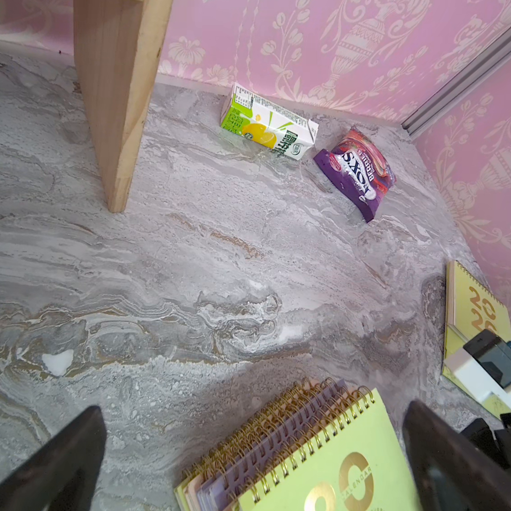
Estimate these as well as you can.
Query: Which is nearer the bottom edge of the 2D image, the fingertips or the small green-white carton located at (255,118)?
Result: The fingertips
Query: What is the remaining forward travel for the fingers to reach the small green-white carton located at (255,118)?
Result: About 37.8 centimetres
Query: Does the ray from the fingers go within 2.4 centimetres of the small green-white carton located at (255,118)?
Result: No
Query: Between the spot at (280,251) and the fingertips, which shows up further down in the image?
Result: The fingertips
